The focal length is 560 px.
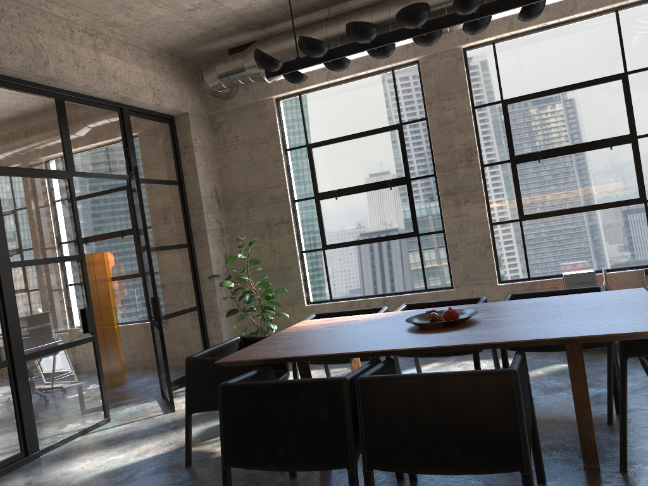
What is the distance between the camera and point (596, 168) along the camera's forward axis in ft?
18.2

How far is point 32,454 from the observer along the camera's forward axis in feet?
14.5

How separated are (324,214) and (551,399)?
136 inches

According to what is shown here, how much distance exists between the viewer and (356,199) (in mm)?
6508

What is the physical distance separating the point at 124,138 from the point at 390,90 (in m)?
2.93

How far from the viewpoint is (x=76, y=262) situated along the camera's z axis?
5.13 meters

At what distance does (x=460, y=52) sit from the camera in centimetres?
591

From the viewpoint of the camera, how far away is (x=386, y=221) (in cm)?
639

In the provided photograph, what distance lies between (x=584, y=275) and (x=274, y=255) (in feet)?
11.3

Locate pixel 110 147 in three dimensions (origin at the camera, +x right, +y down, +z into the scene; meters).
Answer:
(-2.18, -0.97, 5.73)

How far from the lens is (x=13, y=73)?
4646mm

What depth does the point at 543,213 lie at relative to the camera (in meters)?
5.76

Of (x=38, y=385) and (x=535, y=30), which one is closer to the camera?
(x=38, y=385)

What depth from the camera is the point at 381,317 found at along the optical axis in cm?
401

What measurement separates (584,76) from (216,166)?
14.0ft

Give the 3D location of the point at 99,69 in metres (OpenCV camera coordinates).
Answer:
(-2.16, -1.67, 5.41)

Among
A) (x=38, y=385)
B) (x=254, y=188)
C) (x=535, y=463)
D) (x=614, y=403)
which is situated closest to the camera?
(x=535, y=463)

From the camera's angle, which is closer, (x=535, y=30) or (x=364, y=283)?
(x=535, y=30)

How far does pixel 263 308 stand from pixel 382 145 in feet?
7.55

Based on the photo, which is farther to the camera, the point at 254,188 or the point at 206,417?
the point at 254,188

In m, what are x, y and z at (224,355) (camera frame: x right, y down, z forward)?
(-0.72, 0.82, 4.06)

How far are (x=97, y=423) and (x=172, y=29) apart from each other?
3984 millimetres

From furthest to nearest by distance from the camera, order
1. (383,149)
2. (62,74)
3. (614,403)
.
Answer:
(383,149)
(62,74)
(614,403)
